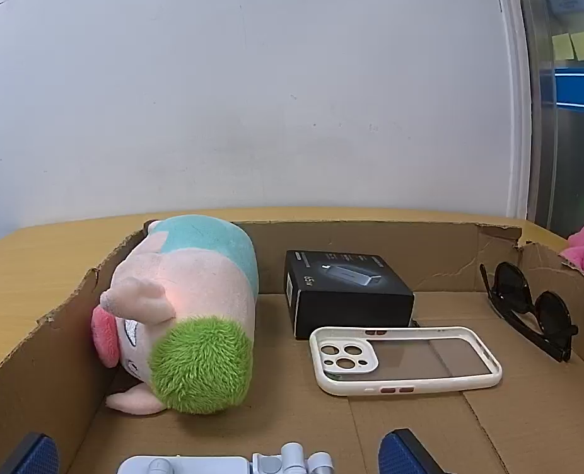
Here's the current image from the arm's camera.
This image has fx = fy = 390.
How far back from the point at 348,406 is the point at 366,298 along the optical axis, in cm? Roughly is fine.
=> roughly 7cm
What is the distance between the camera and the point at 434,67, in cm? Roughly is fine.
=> roughly 86cm
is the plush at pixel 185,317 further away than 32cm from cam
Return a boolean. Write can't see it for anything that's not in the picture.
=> false
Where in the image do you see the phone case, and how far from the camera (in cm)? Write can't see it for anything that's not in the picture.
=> 405,360, 29cm
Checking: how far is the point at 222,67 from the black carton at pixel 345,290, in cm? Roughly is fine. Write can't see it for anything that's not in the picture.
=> roughly 69cm
